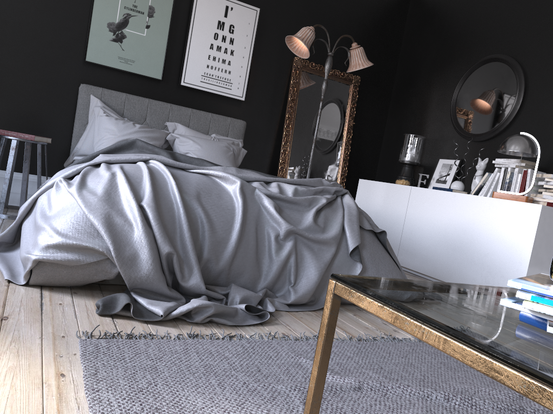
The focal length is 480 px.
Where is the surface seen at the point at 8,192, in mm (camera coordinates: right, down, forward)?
(-2469, -225, 4410)

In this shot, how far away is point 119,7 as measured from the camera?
481cm

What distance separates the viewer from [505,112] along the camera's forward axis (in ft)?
15.9

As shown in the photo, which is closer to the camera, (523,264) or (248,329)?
(248,329)

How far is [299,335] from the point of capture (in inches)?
91.2

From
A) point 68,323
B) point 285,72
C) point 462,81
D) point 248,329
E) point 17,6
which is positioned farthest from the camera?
point 285,72

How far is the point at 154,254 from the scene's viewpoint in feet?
7.69

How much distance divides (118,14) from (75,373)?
4252mm

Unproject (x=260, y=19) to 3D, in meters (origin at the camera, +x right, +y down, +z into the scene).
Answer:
(-0.18, -2.28, 5.53)

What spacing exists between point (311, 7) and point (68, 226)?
14.9ft

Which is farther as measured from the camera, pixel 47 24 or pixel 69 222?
pixel 47 24

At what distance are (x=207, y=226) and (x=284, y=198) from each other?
58cm

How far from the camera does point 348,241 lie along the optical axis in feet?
9.92

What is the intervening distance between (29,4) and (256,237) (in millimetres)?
3512

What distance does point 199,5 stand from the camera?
5.15 meters

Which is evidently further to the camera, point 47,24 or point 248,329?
point 47,24

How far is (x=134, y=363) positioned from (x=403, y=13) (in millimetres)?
6111

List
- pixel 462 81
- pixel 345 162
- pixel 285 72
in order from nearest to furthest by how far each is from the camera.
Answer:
pixel 462 81 < pixel 285 72 < pixel 345 162

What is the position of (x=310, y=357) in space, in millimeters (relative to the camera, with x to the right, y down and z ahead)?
(144, 600, 2042)

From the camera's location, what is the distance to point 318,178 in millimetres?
3536

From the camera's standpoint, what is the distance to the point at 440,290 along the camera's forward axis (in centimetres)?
100

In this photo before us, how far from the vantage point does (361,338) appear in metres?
2.44

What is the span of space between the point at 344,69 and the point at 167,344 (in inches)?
198
